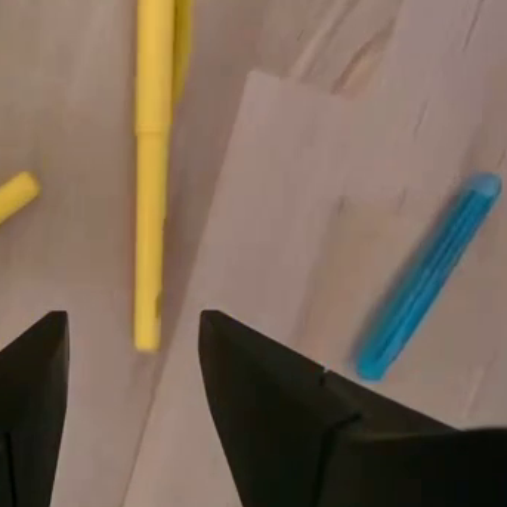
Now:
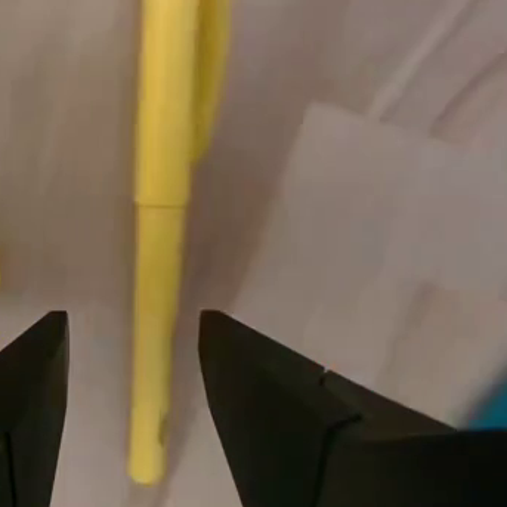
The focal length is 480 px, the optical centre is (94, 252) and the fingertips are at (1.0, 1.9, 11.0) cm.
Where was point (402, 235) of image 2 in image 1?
[322, 165]
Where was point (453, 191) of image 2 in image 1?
[354, 132]
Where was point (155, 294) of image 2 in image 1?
[150, 197]
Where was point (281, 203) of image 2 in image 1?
[234, 146]
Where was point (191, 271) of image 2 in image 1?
[175, 185]
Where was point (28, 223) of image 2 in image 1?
[61, 149]
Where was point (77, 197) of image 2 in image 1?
[95, 130]
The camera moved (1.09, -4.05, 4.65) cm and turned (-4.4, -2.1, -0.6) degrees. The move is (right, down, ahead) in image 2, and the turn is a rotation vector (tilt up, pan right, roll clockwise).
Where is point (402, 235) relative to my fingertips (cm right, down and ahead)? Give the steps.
Same point in image 1: (322, 165)
Lens distortion: small
Without the rotation = (322, 165) rotated by (4.4, 2.1, 0.6) degrees = (349, 127)
Shift in y = 127 − 235 = -108 px
Pixels from centre = 127 − 252 = -125 px
Depth = (focal length × move down − pixels from centre × move ahead) ÷ shift = (480 × (-4.05) − (-125) × 4.65) ÷ (-108) = (-1944 − (-581.25)) ÷ (-108) = -1362.75 ÷ (-108) = 12.6 cm
Right of the camera = (x − centre x) × depth ÷ focal length = (402 − 94) × 12.6 ÷ 480 = 8.1 cm
Down from the camera = (y − centre y) × depth ÷ focal length = (235 − 252) × 12.6 ÷ 480 = -0.4 cm
From the fingertips = (right, down, depth) − fingertips = (8.1, -0.4, 12.6) − (1.0, 1.9, 11.0) = (7.1, -2.3, 1.6) cm
Between the fingers? no
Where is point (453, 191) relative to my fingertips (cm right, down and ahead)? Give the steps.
Same point in image 1: (354, 132)
Lens distortion: small
Without the rotation = (354, 132) rotated by (4.4, 2.1, 0.6) degrees = (385, 92)
Shift in y = 92 − 191 = -99 px
Pixels from centre = 92 − 252 = -160 px
Depth = (focal length × move down − pixels from centre × move ahead) ÷ shift = (480 × (-4.05) − (-160) × 4.65) ÷ (-99) = (-1944 − (-744)) ÷ (-99) = -1200 ÷ (-99) = 12.1 cm
Right of the camera ≈ 9.2 cm
Down from the camera ≈ -1.6 cm
From the fingertips = (right, down, depth) − fingertips = (9.2, -1.6, 12.1) − (1.0, 1.9, 11.0) = (8.2, -3.5, 1.1) cm
Between the fingers? no
